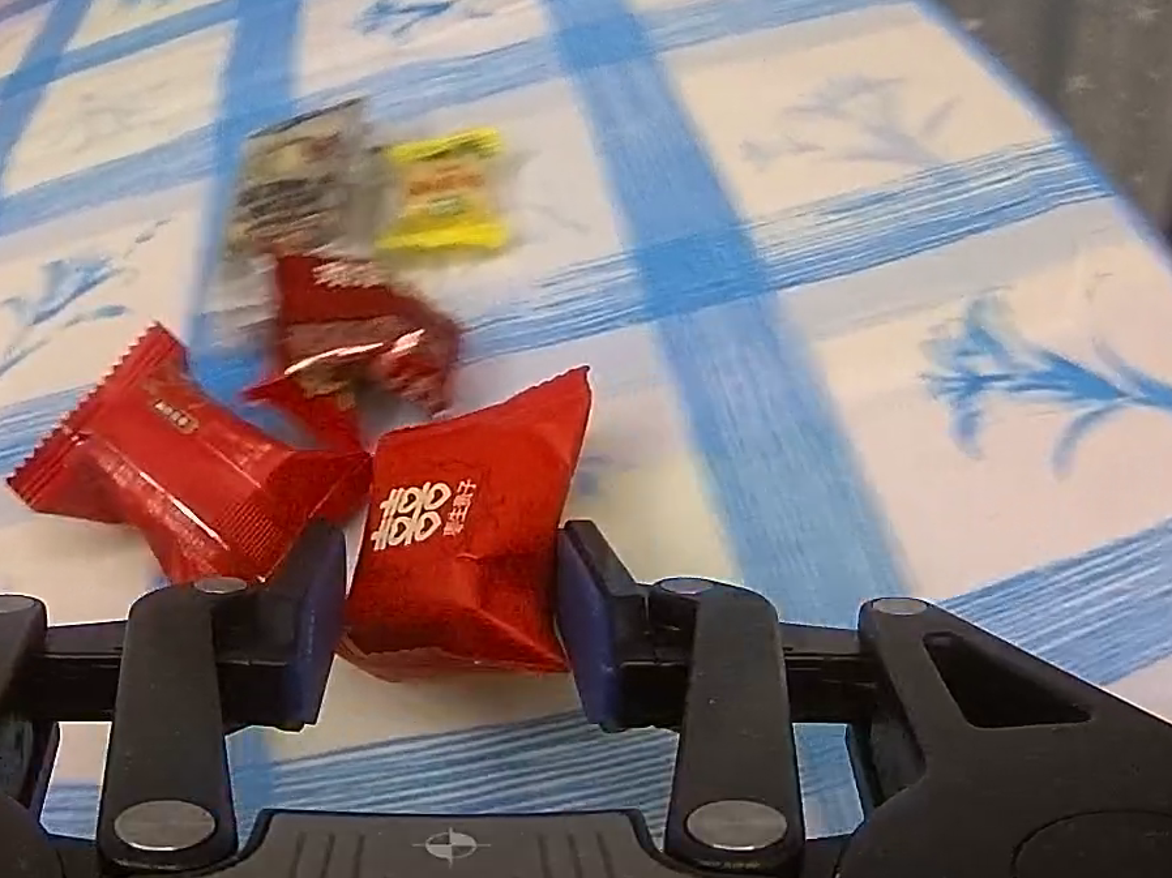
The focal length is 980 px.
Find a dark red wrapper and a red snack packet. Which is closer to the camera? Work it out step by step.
Dark red wrapper: pixel (346, 322), depth ≈ 20.5 cm
Red snack packet: pixel (469, 493), depth ≈ 14.4 cm
Depths: 14.4 < 20.5
Closer to the camera: red snack packet
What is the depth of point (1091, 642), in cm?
13.5
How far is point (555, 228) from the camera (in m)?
0.248
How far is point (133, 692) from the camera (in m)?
0.074
